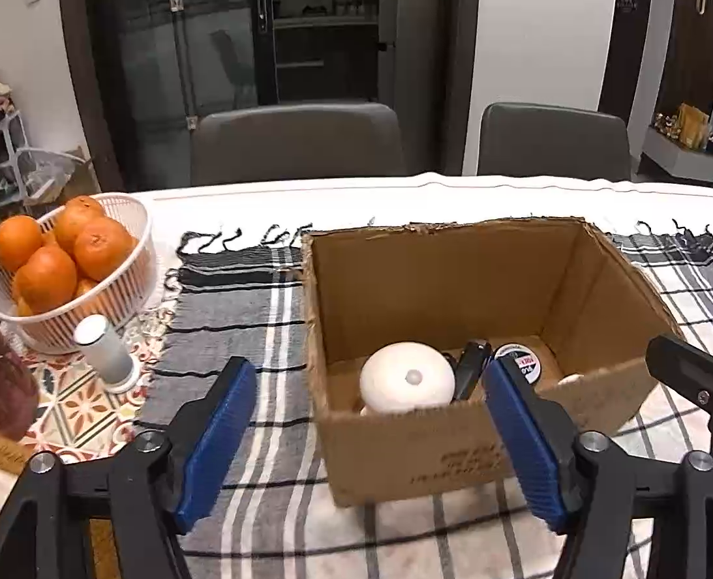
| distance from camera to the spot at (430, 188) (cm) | 62.4 |
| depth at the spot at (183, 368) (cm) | 36.7 |
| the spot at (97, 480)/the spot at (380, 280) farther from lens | spot at (380, 280) |
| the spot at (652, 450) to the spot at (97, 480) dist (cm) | 40.7 |
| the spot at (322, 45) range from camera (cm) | 280.2 |
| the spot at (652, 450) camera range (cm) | 27.7 |
